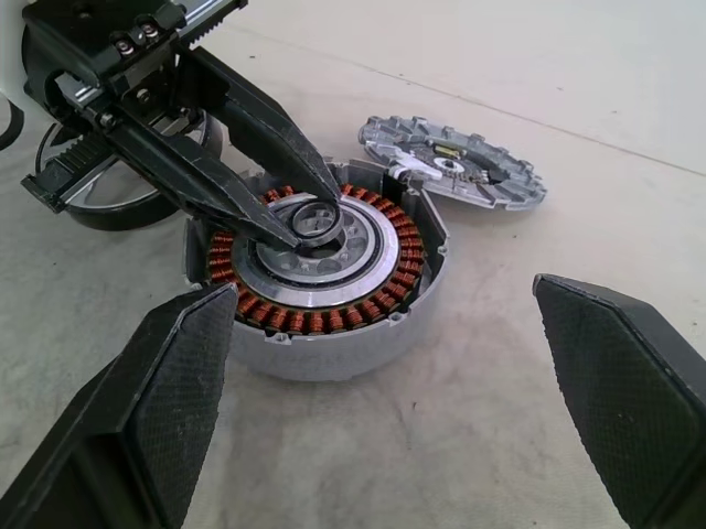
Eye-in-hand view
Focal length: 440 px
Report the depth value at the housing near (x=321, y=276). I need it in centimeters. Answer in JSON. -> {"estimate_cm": 14.6}
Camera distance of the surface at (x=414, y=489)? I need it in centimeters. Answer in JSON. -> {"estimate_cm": 12.4}
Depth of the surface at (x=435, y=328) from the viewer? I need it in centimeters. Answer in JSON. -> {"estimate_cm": 16.2}
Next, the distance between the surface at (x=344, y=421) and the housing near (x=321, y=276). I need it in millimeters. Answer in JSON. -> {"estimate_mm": 47}
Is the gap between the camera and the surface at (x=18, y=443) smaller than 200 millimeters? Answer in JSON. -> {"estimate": true}
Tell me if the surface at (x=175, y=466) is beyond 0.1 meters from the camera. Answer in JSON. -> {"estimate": false}
